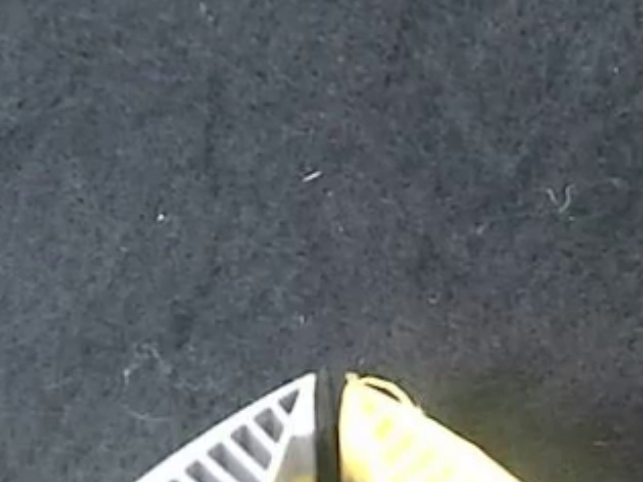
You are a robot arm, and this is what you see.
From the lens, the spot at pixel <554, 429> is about 13.5 centimetres away.
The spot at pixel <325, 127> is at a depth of 15.3 centimetres.
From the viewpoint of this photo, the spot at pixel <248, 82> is 15.7 centimetres away.
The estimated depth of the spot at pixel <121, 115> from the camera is 16.2 centimetres.
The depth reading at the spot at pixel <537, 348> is 13.8 centimetres.
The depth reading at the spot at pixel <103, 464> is 15.2 centimetres.
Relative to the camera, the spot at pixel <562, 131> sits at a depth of 14.3 centimetres.
